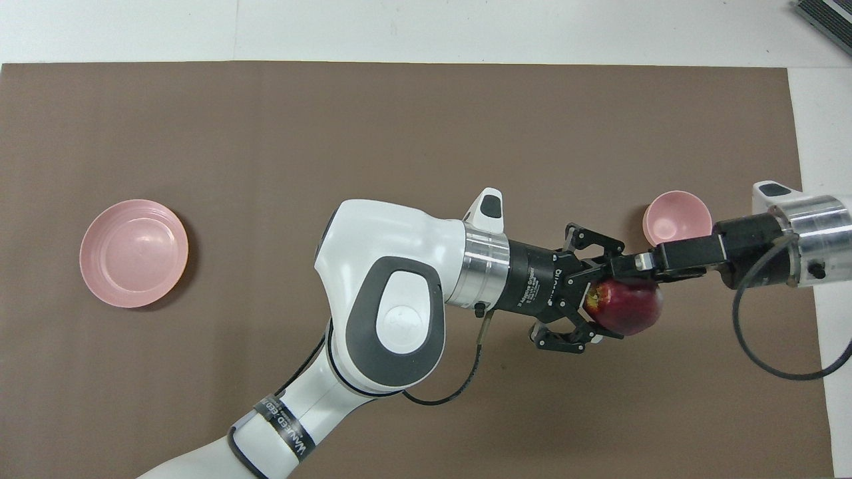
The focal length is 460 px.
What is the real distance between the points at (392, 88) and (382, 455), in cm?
70.6
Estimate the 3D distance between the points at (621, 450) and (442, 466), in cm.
32.7
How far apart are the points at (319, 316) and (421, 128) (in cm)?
41.8
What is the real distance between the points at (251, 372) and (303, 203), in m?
0.330
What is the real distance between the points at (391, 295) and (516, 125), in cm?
64.0
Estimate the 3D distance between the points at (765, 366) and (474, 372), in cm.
54.6
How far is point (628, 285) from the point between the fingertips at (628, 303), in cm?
4.4
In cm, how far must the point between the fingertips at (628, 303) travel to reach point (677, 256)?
10.2
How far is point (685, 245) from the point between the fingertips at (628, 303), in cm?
10.7
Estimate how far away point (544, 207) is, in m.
0.894
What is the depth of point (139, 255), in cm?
85.8
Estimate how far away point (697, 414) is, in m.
0.846
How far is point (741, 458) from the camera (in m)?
0.828
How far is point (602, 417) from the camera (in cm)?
84.4
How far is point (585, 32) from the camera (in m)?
0.953
